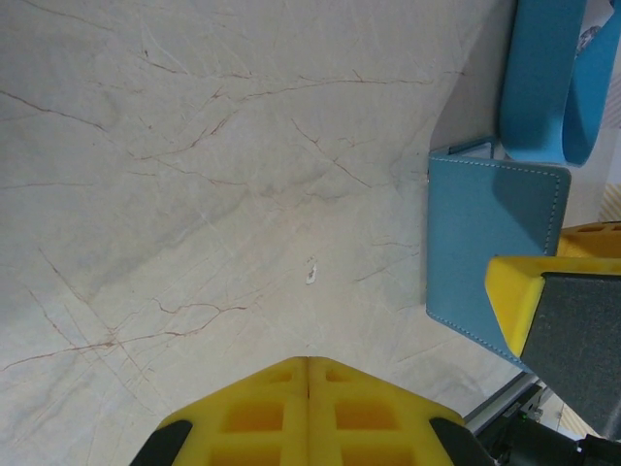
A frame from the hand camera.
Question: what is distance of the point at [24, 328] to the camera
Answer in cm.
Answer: About 10.6 centimetres.

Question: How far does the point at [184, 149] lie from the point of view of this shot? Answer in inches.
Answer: About 5.0 inches.

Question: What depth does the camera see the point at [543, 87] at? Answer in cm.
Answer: About 24.2 centimetres.

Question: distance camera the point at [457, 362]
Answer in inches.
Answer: About 12.5 inches.

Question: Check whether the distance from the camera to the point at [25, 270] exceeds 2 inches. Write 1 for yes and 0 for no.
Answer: 1

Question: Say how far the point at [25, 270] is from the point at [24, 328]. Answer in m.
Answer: About 0.017 metres.

